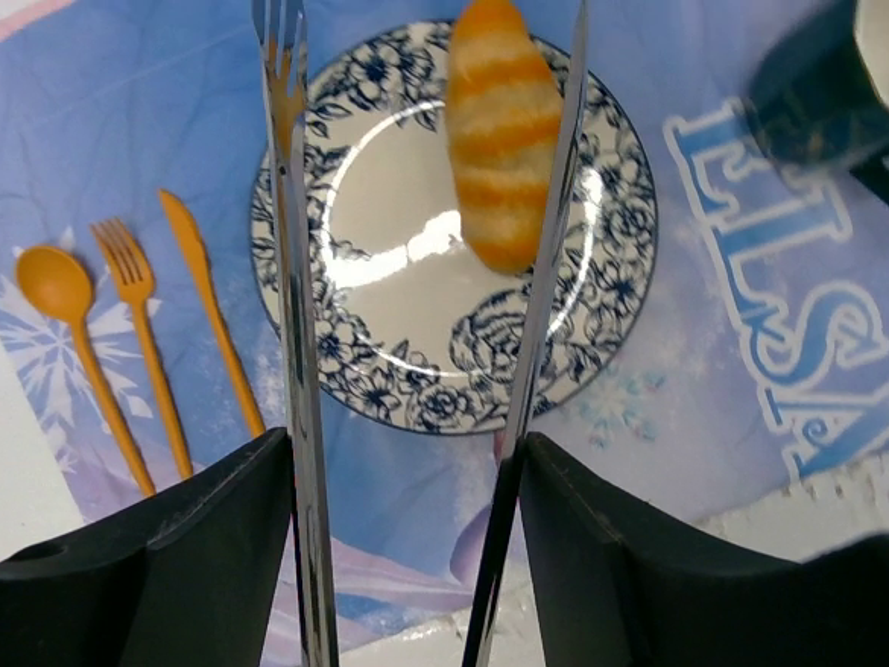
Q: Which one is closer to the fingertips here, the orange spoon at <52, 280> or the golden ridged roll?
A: golden ridged roll
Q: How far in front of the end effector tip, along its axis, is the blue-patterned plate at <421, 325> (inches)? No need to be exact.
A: 6
